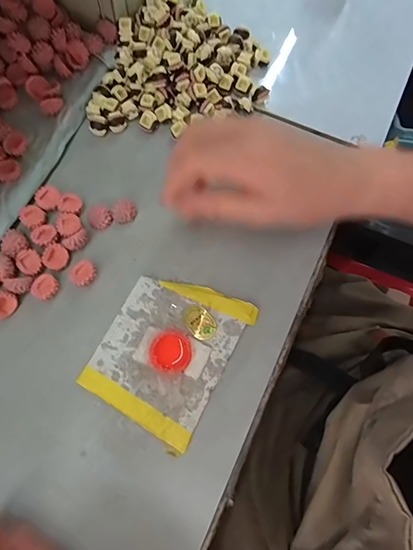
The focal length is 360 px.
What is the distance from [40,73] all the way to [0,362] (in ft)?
0.821

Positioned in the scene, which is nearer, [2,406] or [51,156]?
[2,406]

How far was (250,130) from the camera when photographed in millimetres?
225

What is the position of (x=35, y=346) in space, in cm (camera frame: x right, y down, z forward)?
(-13.0, 5.4, 26.6)

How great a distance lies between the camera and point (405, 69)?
14.11 inches

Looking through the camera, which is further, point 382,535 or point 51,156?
point 51,156

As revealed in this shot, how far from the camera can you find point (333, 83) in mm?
351

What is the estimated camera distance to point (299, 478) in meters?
0.355

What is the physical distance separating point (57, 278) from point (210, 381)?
0.142 meters

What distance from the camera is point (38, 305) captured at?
27.1cm

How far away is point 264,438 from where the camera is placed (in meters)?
0.395

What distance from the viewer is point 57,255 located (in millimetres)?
277

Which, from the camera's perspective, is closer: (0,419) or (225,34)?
(0,419)

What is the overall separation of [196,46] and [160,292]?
0.749 ft

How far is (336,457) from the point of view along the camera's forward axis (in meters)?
0.284

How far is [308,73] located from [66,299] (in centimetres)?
30.7

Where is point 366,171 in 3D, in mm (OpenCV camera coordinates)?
(105, -69, 244)

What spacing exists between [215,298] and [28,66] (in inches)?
10.19

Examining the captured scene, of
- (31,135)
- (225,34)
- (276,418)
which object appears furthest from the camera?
(276,418)

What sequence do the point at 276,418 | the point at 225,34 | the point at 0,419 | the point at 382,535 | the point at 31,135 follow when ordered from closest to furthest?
the point at 382,535 → the point at 0,419 → the point at 31,135 → the point at 225,34 → the point at 276,418

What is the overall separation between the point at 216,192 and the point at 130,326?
0.119 metres

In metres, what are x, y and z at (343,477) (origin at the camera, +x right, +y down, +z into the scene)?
(0.099, 0.148, 0.277)

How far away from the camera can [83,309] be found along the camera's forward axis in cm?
27.2
